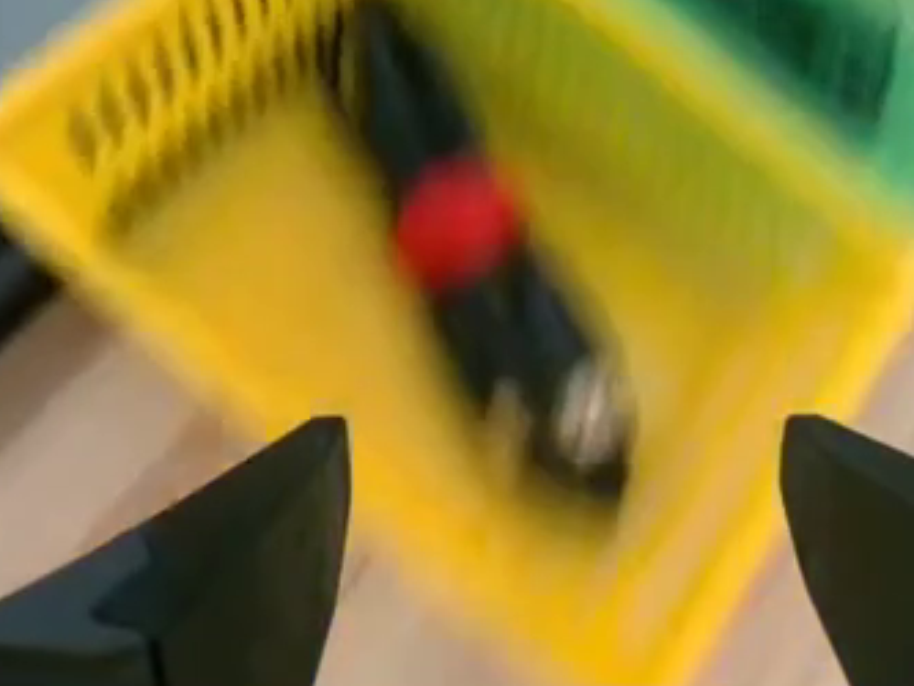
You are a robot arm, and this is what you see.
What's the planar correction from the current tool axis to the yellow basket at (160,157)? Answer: 8.2 cm left, 2.1 cm up.
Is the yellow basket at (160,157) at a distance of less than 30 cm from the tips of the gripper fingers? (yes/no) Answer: Yes.
